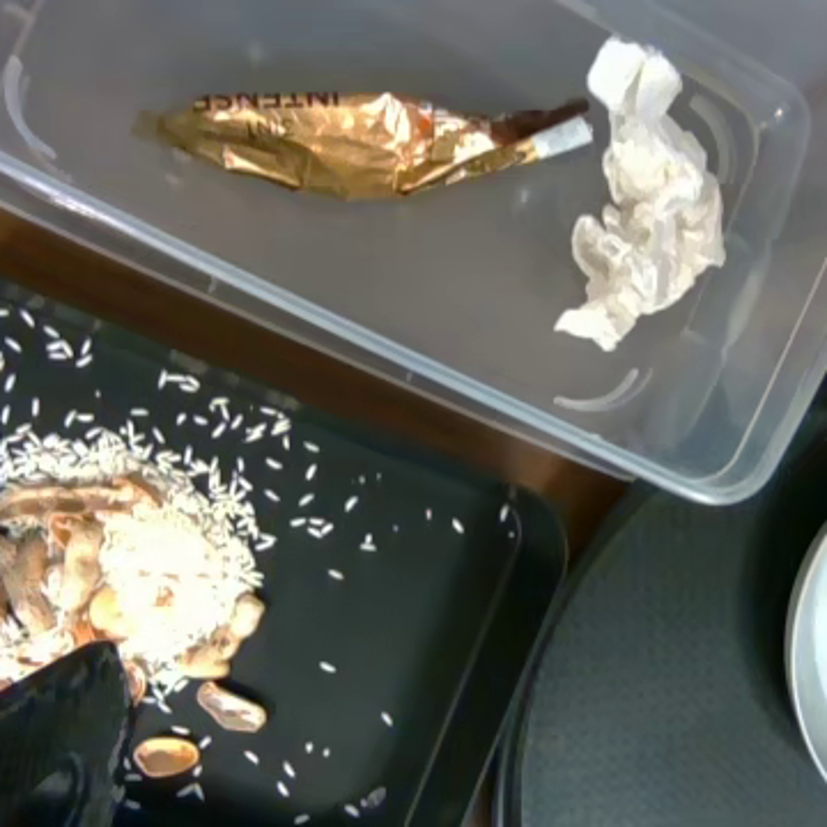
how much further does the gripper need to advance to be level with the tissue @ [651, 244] About 20.8 cm along the axis.
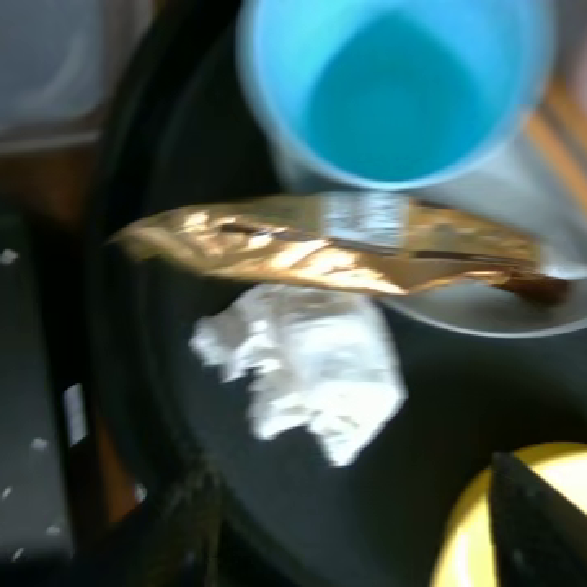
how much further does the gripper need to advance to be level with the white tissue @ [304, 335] About 10.8 cm along the axis.
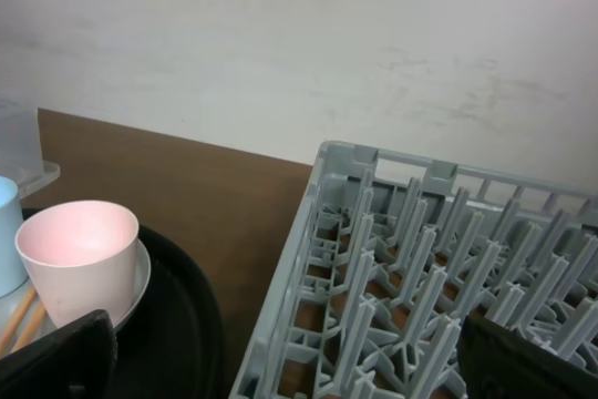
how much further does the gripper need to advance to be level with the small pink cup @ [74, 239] About 16.6 cm along the axis.
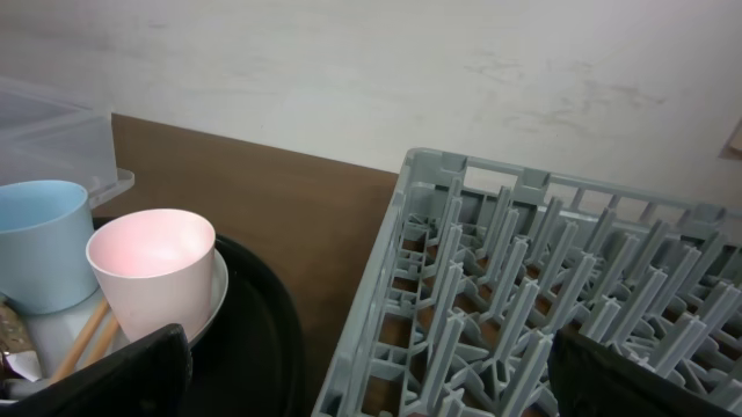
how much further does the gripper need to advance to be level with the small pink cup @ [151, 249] About 16.8 cm along the axis.
